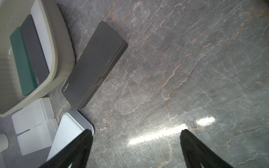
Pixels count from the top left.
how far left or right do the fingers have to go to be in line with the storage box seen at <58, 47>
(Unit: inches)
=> Left by 6.7 in.
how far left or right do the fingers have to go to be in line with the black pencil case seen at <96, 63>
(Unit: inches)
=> Left by 3.3 in.
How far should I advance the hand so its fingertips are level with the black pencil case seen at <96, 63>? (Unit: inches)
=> 5.1 in.
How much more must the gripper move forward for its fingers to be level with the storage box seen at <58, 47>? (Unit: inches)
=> 6.0 in.
